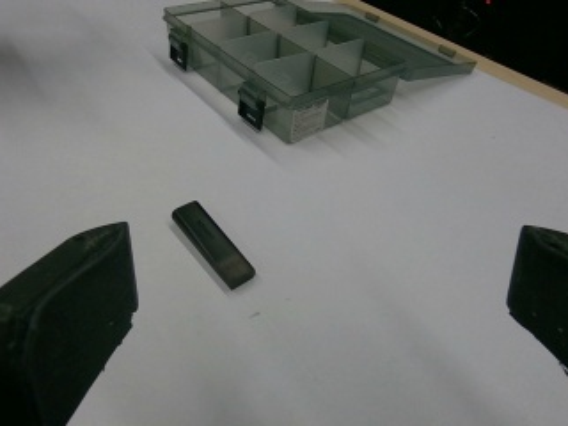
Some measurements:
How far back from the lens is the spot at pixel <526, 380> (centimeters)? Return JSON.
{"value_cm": 18.1}
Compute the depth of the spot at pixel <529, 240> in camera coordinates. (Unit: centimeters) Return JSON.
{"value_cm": 7.9}
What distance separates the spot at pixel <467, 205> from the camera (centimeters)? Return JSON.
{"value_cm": 26.6}
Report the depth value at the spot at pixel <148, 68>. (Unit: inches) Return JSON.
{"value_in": 14.4}
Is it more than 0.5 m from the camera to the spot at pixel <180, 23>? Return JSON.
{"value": false}
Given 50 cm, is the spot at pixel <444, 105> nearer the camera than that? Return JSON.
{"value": true}
